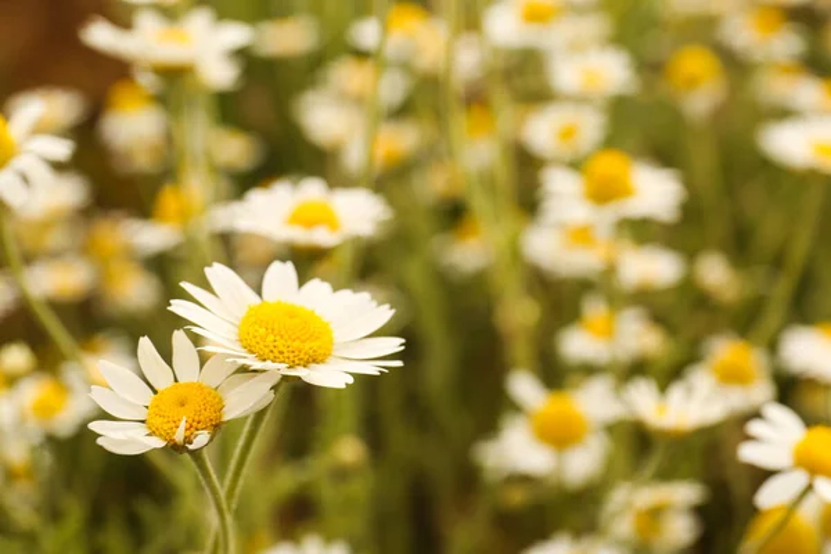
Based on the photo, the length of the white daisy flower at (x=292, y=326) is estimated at 3 cm.
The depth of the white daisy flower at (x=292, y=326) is 17 cm.
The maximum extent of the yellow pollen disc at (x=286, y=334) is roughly 1 cm.
